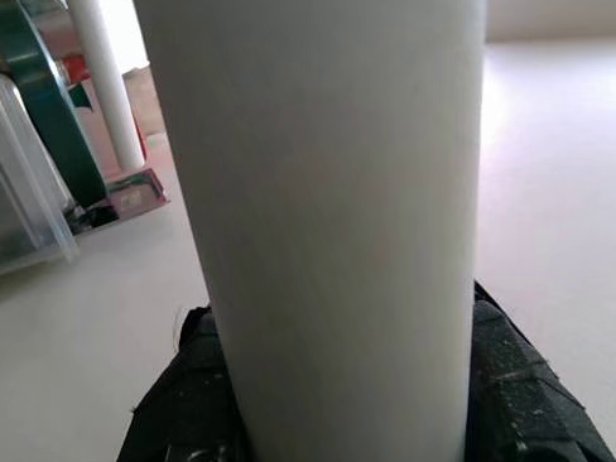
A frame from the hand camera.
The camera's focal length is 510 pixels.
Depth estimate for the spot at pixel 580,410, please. approx. 0.060 m
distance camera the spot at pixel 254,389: approx. 0.060 m
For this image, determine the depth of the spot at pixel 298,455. approx. 0.060 m
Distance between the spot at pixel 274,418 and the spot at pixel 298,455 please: approx. 0.006 m
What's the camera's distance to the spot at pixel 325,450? approx. 0.059 m
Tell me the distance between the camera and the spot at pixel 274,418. approx. 0.059 m
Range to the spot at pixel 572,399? approx. 0.061 m
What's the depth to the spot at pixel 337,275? approx. 0.053 m
